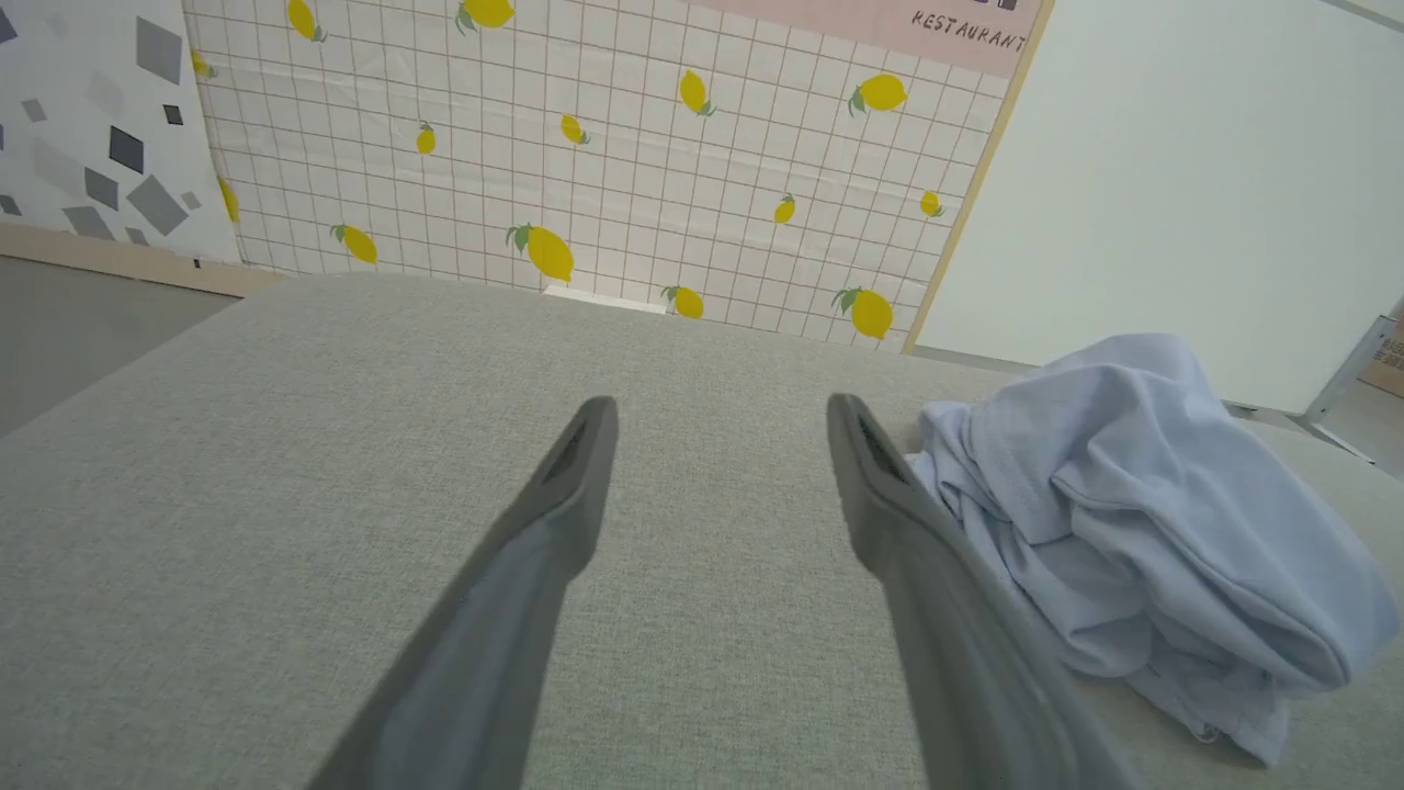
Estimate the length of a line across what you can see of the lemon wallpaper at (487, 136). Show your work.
Actual size: about 125.4 cm
Opposite edges: (203, 100), (963, 198)
Size in pixels = sqrt((963 - 203)^2 + (198 - 100)^2) = 766 px
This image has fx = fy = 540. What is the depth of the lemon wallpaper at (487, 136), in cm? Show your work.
Distance = focal length * actual size / size in pixels = 540 * 125.4 / 766 = 88.4 cm
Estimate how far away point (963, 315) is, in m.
1.17
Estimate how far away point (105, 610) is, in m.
0.18
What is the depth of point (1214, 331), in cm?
116.3
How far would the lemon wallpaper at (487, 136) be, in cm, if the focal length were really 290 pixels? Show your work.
Distance = focal length * actual size / size in pixels = 290 * 125.4 / 766 = 47.5 cm
